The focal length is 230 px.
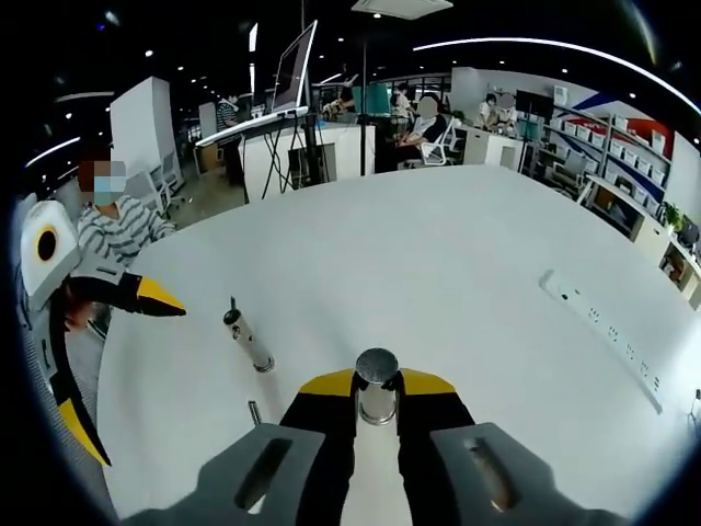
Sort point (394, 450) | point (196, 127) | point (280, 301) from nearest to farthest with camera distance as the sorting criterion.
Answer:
point (394, 450) < point (280, 301) < point (196, 127)

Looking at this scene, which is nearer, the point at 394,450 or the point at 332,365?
the point at 394,450

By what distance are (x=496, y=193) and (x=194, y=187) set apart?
4.370m

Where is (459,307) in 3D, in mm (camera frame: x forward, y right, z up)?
(210, 92, -38)

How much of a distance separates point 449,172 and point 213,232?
59.5 cm

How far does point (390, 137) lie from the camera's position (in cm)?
207.9

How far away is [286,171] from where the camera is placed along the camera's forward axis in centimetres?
174.2

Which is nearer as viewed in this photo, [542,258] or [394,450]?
[394,450]

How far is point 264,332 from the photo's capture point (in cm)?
19.0

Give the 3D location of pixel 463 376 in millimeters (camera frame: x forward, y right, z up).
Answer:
(154, 77, -84)

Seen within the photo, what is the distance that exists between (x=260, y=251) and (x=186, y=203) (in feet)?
11.174

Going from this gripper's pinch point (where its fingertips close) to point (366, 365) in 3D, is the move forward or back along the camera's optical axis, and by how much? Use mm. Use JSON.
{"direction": "back", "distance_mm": 22}

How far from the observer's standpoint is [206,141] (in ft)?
1.142

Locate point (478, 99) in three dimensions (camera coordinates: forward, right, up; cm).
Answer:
(353.9, 243.4, 363.2)

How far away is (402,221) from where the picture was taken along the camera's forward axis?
342mm

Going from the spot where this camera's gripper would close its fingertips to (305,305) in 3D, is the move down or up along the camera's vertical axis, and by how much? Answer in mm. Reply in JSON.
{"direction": "up", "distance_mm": 26}

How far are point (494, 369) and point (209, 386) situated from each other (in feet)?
0.772

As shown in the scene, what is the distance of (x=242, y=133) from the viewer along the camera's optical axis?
1.397ft

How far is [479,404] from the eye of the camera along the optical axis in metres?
0.134

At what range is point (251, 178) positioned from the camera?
5.528ft

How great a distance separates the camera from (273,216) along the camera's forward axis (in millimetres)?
370

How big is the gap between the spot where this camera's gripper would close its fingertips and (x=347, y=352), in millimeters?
54

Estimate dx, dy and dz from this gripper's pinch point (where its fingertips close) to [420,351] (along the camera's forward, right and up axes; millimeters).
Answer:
(50, 41, -6)

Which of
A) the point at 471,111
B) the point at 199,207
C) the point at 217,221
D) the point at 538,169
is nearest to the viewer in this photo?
the point at 217,221

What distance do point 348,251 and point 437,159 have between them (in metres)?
2.229

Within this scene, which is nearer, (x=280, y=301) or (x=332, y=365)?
(x=332, y=365)

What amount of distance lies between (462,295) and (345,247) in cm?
15.3
